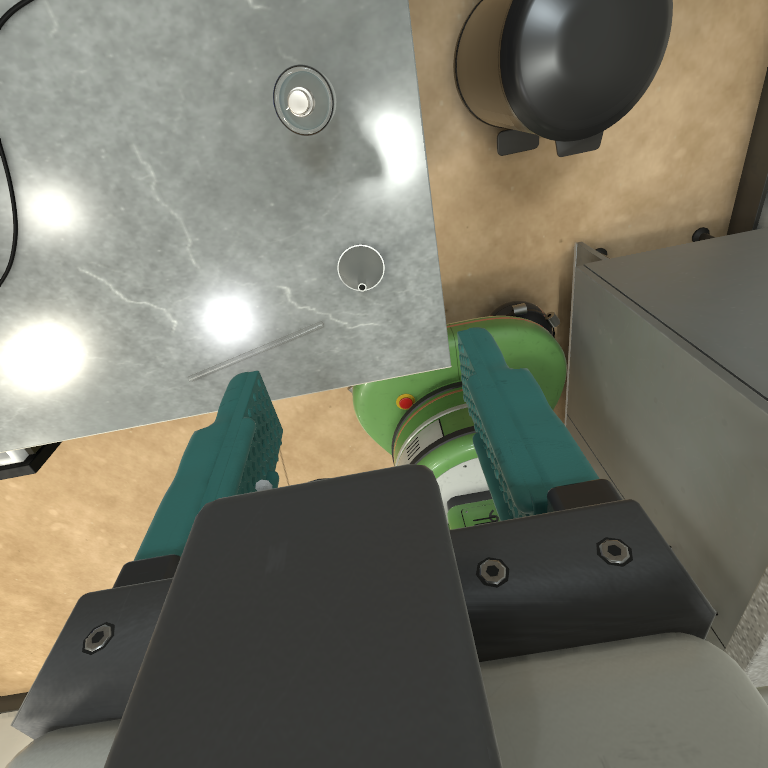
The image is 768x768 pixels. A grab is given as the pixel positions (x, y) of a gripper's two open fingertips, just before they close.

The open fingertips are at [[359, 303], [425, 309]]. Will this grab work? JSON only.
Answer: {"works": false, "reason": "misses"}

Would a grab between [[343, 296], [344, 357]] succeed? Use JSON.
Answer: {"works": false, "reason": "misses"}

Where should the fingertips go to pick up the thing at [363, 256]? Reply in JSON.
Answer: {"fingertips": [[326, 270], [396, 273]]}

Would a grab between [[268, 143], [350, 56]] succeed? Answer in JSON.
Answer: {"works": true}

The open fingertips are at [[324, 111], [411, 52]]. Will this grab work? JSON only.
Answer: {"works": false, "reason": "finger_hits_object"}

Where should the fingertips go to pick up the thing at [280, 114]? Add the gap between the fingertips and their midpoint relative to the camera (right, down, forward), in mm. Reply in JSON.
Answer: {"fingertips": [[296, 46], [317, 150]], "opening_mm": 59, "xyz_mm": [-51, -190, 298]}

